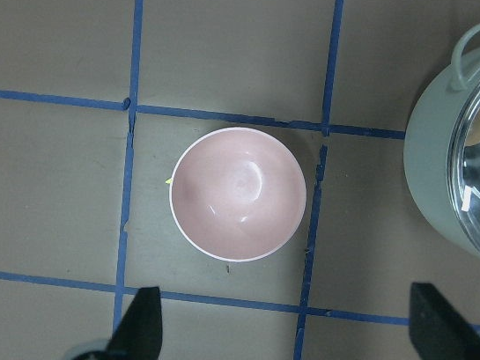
Prompt: fingers to the pot at (x=428, y=166) how far
Options: 60.9 centimetres | 30.8 centimetres | 120.3 centimetres
Response: 30.8 centimetres

